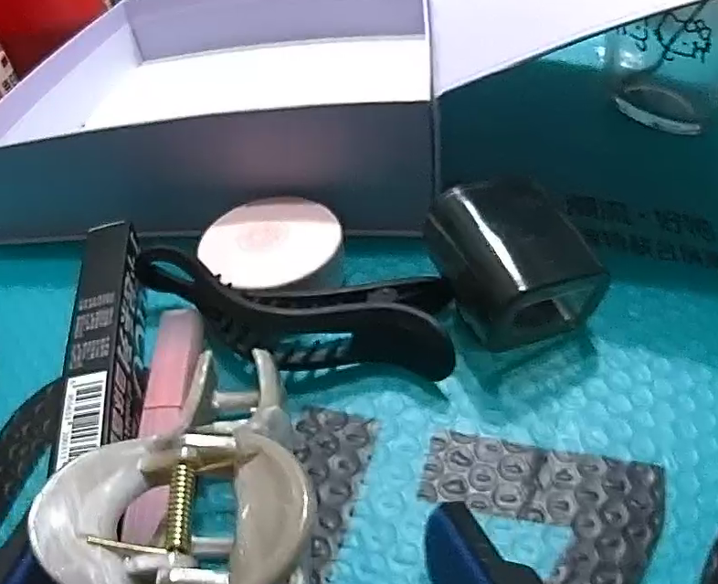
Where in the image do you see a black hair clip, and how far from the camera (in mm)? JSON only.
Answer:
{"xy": [315, 315], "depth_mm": 160}

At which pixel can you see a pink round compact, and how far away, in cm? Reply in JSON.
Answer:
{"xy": [269, 247], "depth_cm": 18.5}

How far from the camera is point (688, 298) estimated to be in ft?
0.603

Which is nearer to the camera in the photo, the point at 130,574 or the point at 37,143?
the point at 130,574

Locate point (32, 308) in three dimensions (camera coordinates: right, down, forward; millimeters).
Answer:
(-136, 5, 207)

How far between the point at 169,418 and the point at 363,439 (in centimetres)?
5.6

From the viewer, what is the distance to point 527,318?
0.167m

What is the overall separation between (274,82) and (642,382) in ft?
0.865

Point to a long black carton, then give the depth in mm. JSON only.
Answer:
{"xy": [110, 352], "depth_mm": 153}

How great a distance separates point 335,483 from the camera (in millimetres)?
146

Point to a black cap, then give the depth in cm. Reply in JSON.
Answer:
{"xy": [521, 270], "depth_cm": 15.3}

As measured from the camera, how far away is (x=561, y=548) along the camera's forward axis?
0.127 meters

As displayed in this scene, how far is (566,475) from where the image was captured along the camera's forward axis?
0.142 m

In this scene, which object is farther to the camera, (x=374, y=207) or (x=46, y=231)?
(x=46, y=231)

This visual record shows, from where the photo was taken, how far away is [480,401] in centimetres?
16.1

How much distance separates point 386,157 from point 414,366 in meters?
0.073

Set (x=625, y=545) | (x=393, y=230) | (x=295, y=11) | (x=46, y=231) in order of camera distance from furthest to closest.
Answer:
1. (x=295, y=11)
2. (x=46, y=231)
3. (x=393, y=230)
4. (x=625, y=545)

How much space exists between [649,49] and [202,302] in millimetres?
251

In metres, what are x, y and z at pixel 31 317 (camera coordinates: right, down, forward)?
(-0.134, 0.008, 0.203)

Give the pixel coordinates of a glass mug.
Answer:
(690, 50)

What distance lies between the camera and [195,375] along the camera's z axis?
16.6 cm

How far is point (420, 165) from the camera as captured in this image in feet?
0.633
